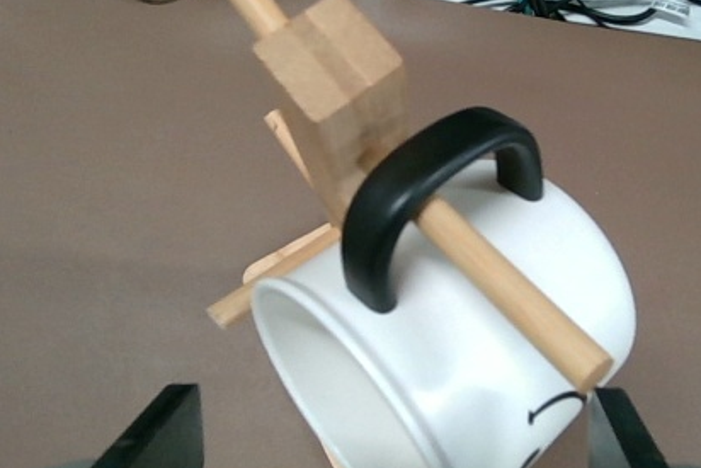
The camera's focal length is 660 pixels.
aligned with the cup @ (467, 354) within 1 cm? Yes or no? no
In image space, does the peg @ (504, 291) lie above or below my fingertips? above
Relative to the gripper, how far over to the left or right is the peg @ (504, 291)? right by 2.4 cm
